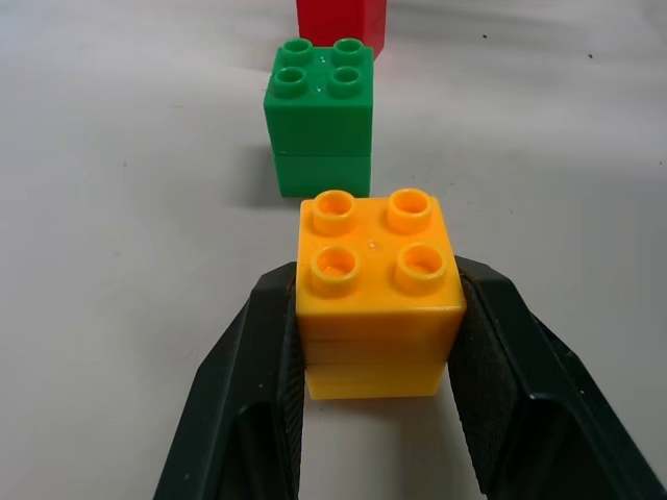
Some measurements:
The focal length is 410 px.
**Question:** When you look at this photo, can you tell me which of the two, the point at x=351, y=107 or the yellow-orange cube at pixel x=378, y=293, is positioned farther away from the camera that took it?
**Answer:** point at x=351, y=107

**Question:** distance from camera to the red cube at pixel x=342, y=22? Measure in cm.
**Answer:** 16.1

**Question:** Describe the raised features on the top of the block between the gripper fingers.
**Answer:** Four round, hollow studs

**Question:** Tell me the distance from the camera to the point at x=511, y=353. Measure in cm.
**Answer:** 6.2

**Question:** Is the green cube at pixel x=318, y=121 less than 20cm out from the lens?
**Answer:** yes

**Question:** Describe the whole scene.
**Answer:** A yellow-orange toy block sits between two black gripper fingers above a pale surface. Beyond it stand a green block and a partly visible red block, roughly in a line.

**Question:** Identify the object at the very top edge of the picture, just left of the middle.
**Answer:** It is a red block, only partly in view.

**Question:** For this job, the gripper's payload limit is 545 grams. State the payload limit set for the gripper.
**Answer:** 545 grams

